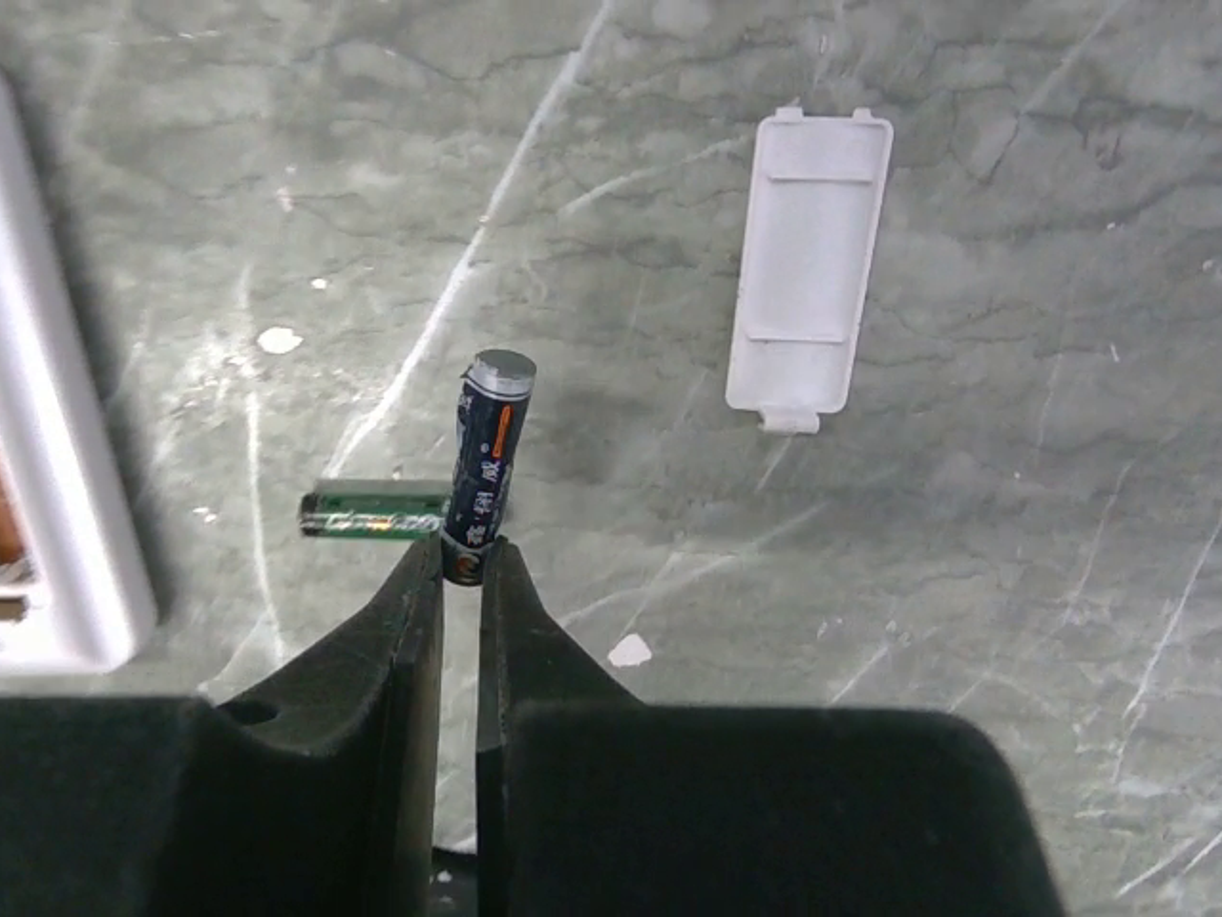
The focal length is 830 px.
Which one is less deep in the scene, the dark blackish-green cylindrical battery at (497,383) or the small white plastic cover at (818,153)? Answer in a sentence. Of the dark blackish-green cylindrical battery at (497,383) and the small white plastic cover at (818,153), the one in front from the camera's view is the dark blackish-green cylindrical battery.
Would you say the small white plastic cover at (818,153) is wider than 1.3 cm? Yes
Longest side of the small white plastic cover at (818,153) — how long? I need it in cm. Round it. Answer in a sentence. End to end, the small white plastic cover at (818,153) spans about 6 cm.
